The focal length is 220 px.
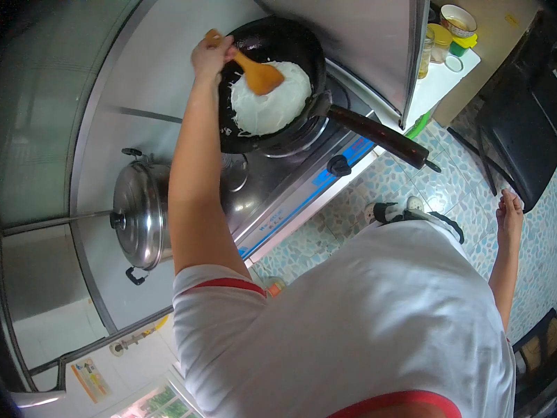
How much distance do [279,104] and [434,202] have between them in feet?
3.523

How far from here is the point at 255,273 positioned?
1592 millimetres

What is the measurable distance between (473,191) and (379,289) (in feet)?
4.021

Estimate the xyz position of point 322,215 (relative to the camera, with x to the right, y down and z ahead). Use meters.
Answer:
(0.281, 0.041, 1.365)

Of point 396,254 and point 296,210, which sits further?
point 296,210

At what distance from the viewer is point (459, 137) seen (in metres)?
0.866

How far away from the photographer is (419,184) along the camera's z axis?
3.410 feet

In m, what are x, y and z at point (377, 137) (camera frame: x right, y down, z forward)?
(0.136, -0.102, 0.267)

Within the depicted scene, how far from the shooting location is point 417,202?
1.037 m

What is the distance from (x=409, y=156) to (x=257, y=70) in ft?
1.113

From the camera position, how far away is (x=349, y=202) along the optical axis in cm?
128.7

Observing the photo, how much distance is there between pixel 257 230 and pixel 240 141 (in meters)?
0.236

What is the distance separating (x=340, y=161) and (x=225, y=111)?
0.301 m

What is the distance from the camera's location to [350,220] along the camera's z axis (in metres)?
1.272

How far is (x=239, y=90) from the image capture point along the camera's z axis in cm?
47.6

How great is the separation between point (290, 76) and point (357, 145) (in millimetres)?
214

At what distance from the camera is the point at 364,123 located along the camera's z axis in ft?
0.902

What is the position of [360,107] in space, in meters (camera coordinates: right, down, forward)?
(0.173, -0.219, 0.399)

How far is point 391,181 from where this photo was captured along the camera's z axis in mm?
1118
